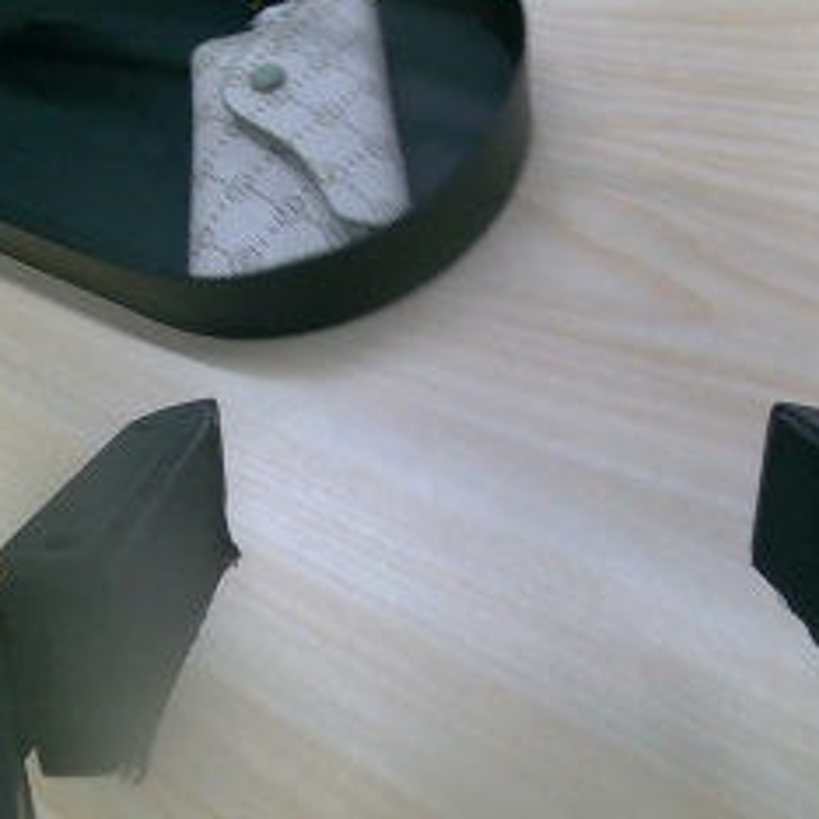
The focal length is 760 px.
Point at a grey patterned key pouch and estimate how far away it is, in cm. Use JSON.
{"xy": [295, 155], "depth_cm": 20.6}
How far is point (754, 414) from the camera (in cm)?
17.7
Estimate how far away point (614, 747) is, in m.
0.15
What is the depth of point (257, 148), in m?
0.22
